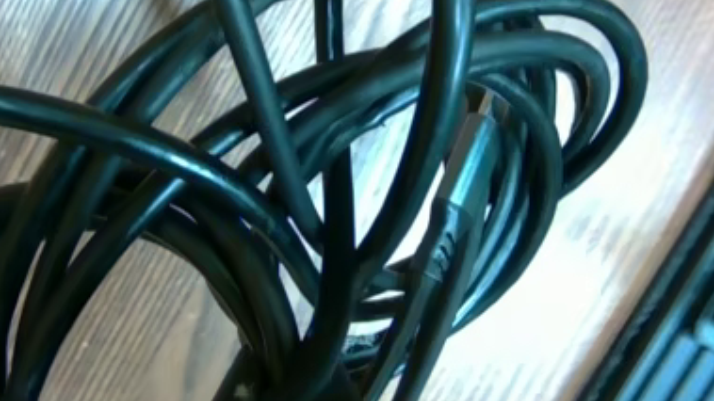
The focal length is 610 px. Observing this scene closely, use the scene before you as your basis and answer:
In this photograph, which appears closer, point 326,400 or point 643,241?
point 326,400

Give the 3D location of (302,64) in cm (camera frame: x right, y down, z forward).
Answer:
(-2.1, -5.1, 22.9)

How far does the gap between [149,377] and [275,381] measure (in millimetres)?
183

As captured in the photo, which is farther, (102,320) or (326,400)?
(102,320)

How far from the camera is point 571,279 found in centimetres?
30.5

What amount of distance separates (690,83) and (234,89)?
0.211 m

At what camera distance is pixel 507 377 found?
310 mm

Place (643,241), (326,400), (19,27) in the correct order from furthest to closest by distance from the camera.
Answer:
(643,241), (19,27), (326,400)

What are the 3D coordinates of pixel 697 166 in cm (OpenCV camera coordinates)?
(16.3, -1.7, 30.9)

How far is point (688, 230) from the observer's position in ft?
1.028

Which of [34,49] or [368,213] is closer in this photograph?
[34,49]

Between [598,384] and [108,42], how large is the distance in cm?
28.1

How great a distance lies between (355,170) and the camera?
0.819 feet

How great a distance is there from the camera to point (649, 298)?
1.040ft

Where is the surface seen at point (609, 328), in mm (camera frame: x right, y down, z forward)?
(125, 63, 322)

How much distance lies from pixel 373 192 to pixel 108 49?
0.117m

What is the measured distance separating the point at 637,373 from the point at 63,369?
0.262 m

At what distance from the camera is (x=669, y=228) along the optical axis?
1.033 feet

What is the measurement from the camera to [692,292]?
0.308 metres

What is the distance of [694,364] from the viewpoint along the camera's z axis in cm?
31.9

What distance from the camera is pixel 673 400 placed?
12.72 inches

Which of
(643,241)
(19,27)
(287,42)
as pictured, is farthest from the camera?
(643,241)

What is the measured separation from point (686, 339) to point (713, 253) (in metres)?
0.043
